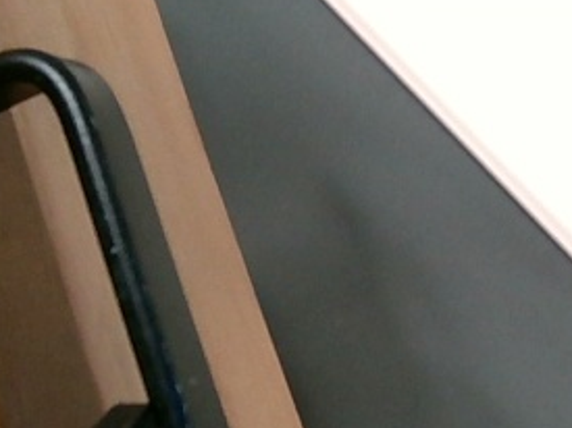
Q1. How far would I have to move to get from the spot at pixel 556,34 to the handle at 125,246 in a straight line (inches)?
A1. 11.1 inches

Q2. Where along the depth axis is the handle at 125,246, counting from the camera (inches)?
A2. 6.6 inches

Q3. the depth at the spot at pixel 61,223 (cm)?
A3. 21.4 centimetres

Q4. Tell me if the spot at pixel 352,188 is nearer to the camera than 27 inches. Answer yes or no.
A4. Yes

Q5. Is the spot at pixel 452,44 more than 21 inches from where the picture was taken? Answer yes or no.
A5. No

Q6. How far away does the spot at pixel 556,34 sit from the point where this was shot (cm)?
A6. 37.8 centimetres

